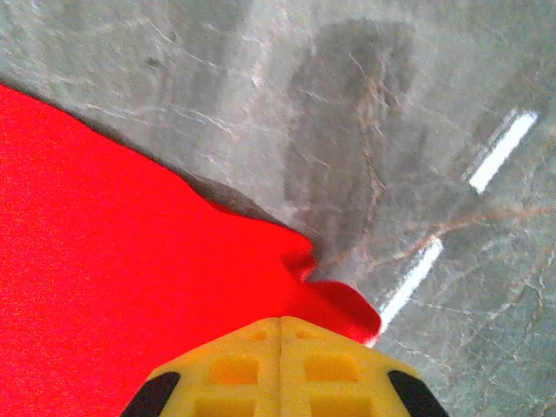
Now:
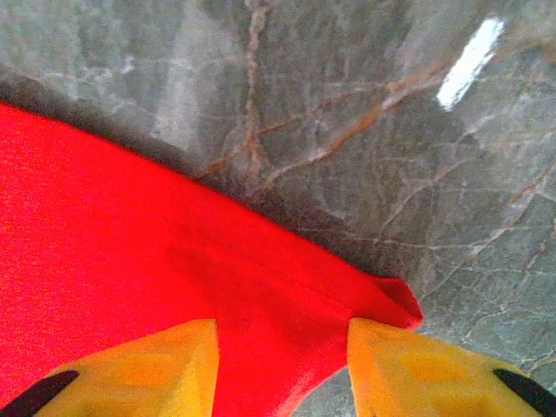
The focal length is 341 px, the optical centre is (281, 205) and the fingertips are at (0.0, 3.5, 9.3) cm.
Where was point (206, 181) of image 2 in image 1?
[334, 264]
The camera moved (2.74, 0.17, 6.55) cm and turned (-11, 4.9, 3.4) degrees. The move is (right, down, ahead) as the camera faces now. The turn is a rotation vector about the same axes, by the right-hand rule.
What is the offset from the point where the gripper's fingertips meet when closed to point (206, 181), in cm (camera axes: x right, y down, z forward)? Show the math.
Match in image 1: (334, 264)
Lens distortion: small
Corrected for the turn = (334, 264) rotated by (11, -4.9, -3.4) degrees = (305, 195)
Disparity in x = 305 - 206 = 99 px
Pixels from centre = 305 - 281 = 24 px
Depth = (focal length * move right - pixels from centre * move ahead) / disparity = (341 * 2.74 - 24 * 6.55) / 99 = (934.34 - 157.2) / 99 = 777.14 / 99 = 7.8 cm
Right of the camera = (x - centre x) * depth / focal length = (206 - 281) * 7.8 / 341 = -1.7 cm
Down from the camera = (y - centre y) * depth / focal length = (181 - 205) * 7.8 / 341 = -0.5 cm
Offset = (right, down, depth) - fingertips = (-1.7, -0.5, 7.8) - (0.0, 3.5, 9.3) = (-1.7, -4.0, -1.5) cm
Between the fingers? no
